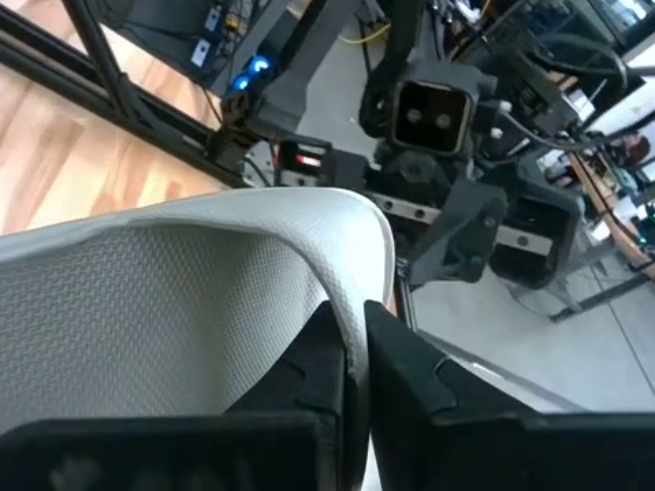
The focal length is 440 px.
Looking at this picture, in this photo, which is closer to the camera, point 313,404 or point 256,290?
point 313,404

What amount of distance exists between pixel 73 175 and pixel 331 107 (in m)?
2.844

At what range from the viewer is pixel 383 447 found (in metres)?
0.081

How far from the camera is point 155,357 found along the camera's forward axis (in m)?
0.129

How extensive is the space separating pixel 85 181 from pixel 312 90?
111.11 inches

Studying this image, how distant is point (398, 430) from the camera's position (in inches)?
2.76

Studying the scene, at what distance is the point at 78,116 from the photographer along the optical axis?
54.3 cm

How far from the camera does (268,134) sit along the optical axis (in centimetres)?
57.0

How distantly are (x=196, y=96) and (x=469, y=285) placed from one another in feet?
8.846

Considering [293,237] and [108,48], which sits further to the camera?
[108,48]

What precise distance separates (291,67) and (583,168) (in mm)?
3614

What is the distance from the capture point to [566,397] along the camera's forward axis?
310.2 cm

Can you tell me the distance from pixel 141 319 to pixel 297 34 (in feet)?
1.586

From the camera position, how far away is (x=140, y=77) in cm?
64.8

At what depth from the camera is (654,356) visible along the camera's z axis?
4.564 meters

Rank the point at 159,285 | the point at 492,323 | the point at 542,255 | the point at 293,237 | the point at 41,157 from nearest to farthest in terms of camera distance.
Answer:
the point at 293,237
the point at 159,285
the point at 542,255
the point at 41,157
the point at 492,323

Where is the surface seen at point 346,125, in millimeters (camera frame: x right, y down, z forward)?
(136, -863, 3194)

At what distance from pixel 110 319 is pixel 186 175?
526 millimetres

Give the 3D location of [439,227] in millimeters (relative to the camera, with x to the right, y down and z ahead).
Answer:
(60, -10, 240)

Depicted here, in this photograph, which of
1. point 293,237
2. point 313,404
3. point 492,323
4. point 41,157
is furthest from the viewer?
point 492,323

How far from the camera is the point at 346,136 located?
3097 mm

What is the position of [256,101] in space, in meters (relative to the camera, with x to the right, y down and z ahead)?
(-0.088, -0.176, 0.543)

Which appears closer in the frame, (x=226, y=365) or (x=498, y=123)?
(x=226, y=365)
